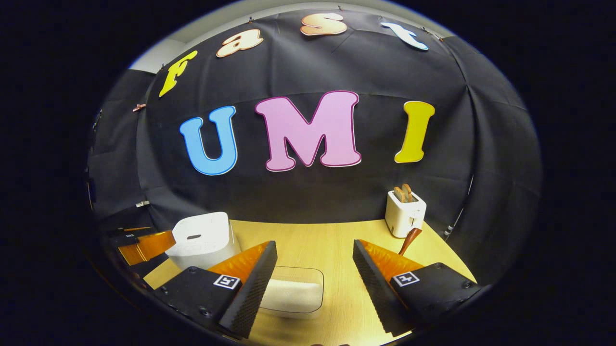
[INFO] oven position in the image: Can't see any oven.
[INFO] the white toaster seen at [405, 212] depth from viewpoint: 19 inches.
